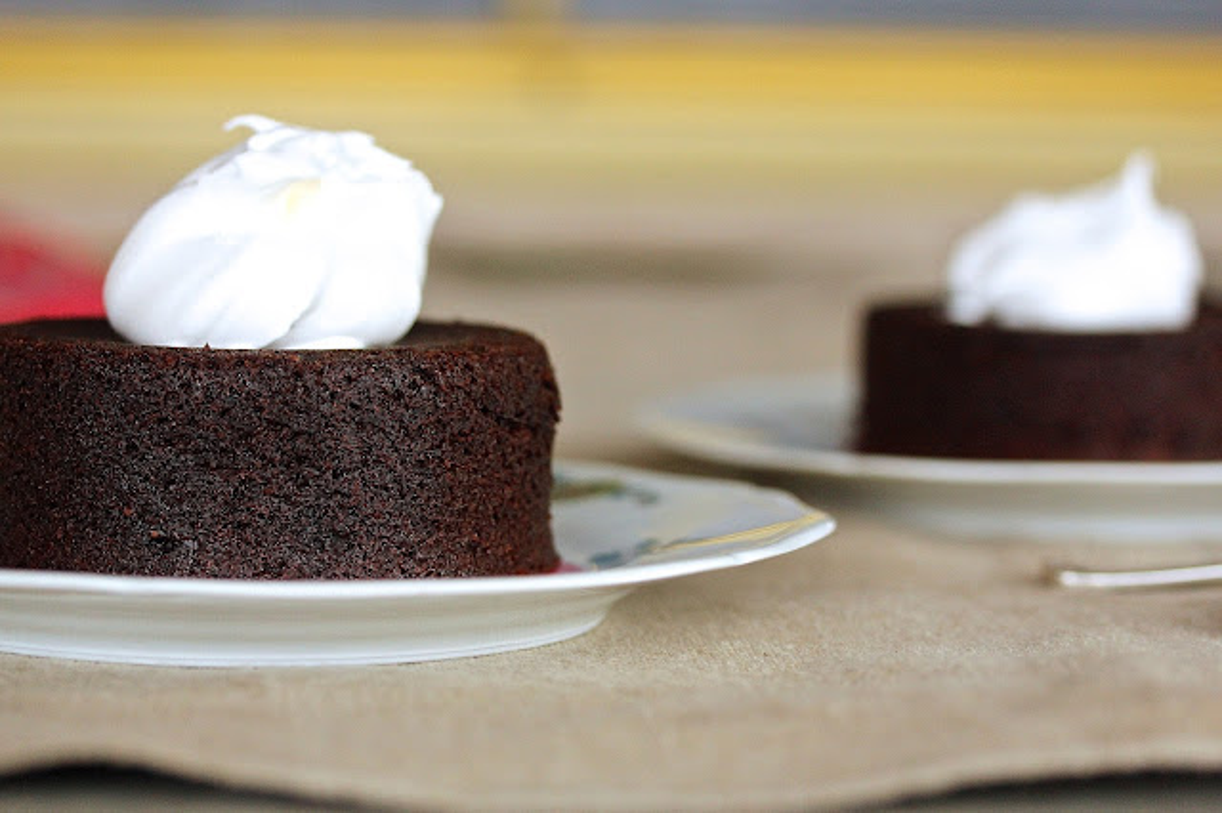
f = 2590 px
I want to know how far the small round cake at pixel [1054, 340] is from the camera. It's about 0.575 metres away.
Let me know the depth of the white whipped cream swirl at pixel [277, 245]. About 0.450 metres from the camera.
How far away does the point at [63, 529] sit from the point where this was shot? Its depth is about 0.442 metres.
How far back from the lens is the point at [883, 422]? 0.604 metres, roughly.
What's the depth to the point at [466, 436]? It's roughly 0.453 metres from the lens.
